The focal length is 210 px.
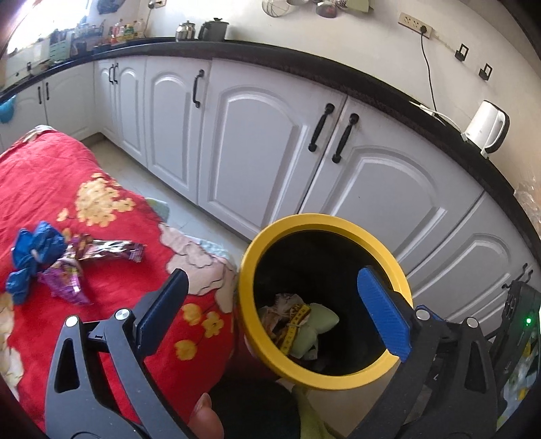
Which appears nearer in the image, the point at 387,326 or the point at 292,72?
the point at 387,326

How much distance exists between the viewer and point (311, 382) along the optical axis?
0.162m

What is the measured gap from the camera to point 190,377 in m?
0.119

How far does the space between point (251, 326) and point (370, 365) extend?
17.1 centimetres

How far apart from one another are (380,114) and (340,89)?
100 mm

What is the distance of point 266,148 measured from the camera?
0.553 meters

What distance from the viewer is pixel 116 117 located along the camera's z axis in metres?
0.898

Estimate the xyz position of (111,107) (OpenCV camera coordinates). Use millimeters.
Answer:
(-988, -671, 879)

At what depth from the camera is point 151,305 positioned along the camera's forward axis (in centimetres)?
7.3

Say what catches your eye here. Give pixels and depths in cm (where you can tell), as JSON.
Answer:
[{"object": "crumpled blue bag", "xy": [32, 256]}, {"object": "green light", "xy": [528, 320]}, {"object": "yellow measuring tape", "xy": [296, 320], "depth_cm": 39.7}, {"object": "dark counter", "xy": [304, 64], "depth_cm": 36.2}, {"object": "white kettle", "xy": [487, 128]}, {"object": "red floral cloth", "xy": [112, 280], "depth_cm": 13.7}]

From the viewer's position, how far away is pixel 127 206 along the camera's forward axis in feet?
0.609

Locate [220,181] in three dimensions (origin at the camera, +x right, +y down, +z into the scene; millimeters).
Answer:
(-175, -119, 720)

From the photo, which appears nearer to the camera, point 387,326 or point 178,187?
point 387,326

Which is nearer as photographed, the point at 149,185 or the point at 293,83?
the point at 293,83

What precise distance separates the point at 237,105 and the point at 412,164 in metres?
0.475

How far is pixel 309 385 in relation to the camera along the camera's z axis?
160 millimetres

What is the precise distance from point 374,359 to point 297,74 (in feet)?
1.857

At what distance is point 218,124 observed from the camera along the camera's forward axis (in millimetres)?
585
